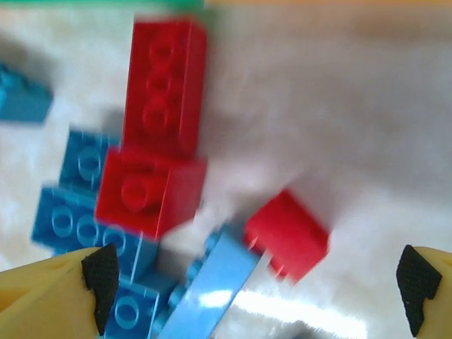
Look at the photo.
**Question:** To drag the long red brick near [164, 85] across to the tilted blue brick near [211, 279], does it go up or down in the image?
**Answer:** down

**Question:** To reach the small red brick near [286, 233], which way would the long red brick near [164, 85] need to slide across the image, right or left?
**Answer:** right

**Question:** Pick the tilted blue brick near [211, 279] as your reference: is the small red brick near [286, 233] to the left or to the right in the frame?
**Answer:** right

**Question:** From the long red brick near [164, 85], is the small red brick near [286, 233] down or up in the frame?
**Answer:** down

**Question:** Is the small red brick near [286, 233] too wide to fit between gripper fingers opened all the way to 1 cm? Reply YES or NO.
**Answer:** YES

